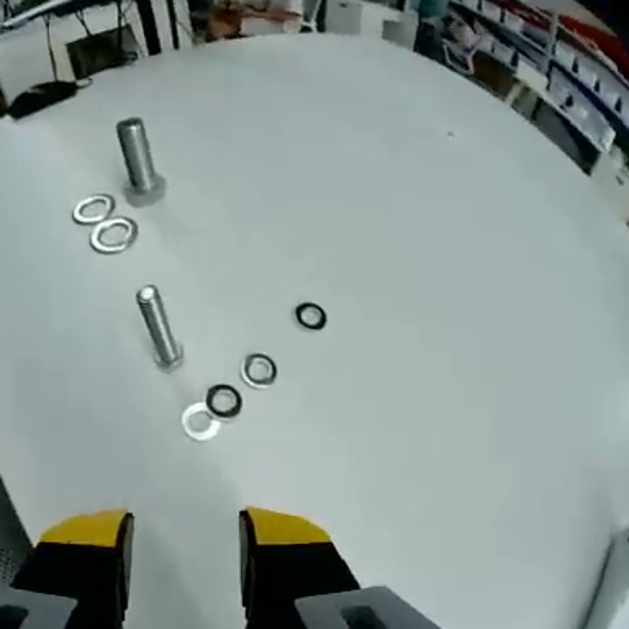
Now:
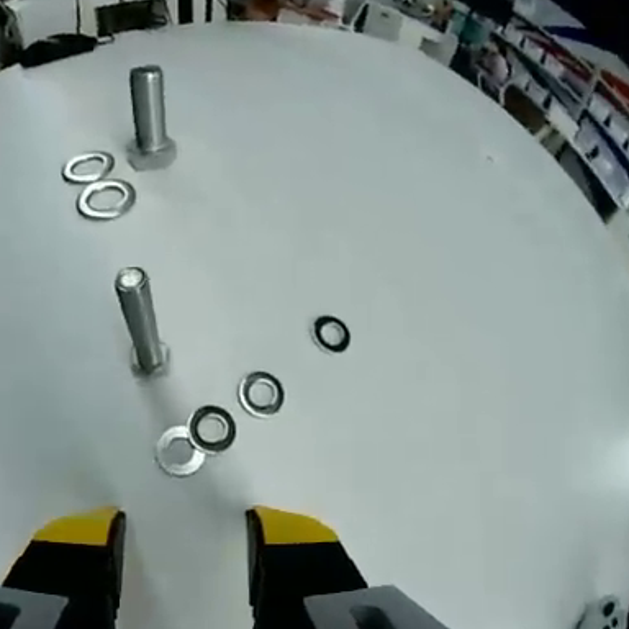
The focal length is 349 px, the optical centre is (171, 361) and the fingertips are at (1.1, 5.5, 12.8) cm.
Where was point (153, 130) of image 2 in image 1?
[144, 173]
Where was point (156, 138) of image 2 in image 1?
[147, 179]
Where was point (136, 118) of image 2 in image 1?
[128, 164]
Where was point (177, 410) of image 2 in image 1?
[194, 391]
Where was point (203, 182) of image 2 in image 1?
[192, 209]
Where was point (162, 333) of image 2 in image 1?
[175, 334]
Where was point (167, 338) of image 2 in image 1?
[178, 337]
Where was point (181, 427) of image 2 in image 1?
[199, 403]
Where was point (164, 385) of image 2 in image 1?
[182, 373]
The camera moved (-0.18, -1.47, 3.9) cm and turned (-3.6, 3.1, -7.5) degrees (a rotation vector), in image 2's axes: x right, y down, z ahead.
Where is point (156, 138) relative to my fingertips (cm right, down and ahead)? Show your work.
Same point in image 1: (147, 179)
Lens distortion: too large to triangulate
Depth by eye ~ 18.3 cm
Right of the camera ~ -0.9 cm
Down from the camera ~ -13.7 cm
From the fingertips = (right, down, depth) - fingertips = (-0.9, -13.7, 18.3) - (1.1, 5.5, 12.8) = (-2.0, -19.2, 5.5) cm
Between the fingers? no
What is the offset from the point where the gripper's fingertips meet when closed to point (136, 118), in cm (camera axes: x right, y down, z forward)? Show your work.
Same point in image 1: (128, 164)
Lens distortion: too large to triangulate
Depth by eye ~ 17.1 cm
Right of the camera ~ -2.1 cm
Down from the camera ~ -14.5 cm
From the fingertips = (right, down, depth) - fingertips = (-2.1, -14.5, 17.1) - (1.1, 5.5, 12.8) = (-3.2, -20.0, 4.3) cm
Between the fingers? no
